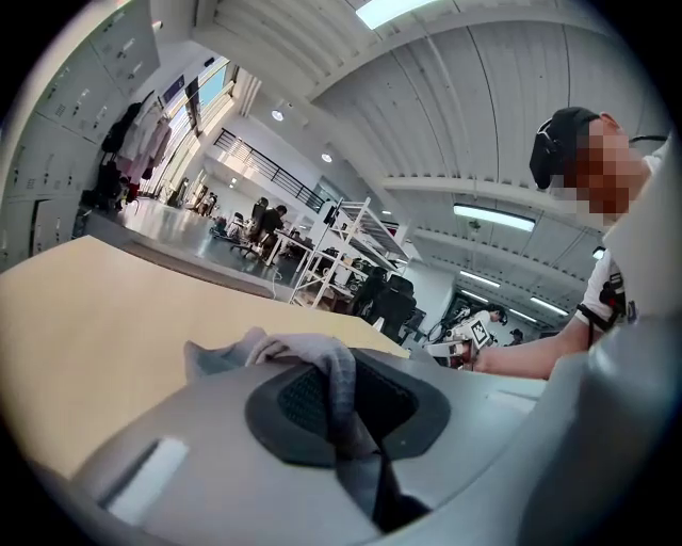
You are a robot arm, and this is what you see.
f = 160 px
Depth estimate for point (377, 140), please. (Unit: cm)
200.9 cm
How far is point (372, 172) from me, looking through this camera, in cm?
258.4 cm
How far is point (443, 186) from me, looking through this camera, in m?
1.966 m
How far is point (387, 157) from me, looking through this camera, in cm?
227.5 cm
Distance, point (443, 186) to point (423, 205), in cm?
104.0 cm
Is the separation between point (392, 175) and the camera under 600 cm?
yes
